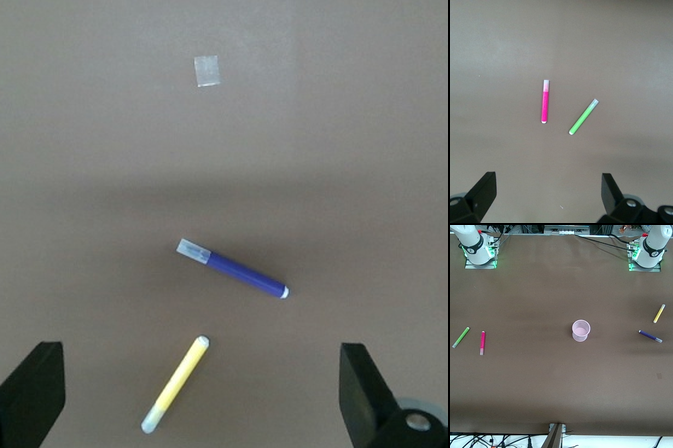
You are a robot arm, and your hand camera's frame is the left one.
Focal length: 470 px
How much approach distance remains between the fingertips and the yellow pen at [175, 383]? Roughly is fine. 0.35 m
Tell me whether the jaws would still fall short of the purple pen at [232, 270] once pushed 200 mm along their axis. Yep
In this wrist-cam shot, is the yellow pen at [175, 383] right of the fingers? Nope
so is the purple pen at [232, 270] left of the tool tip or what Nope
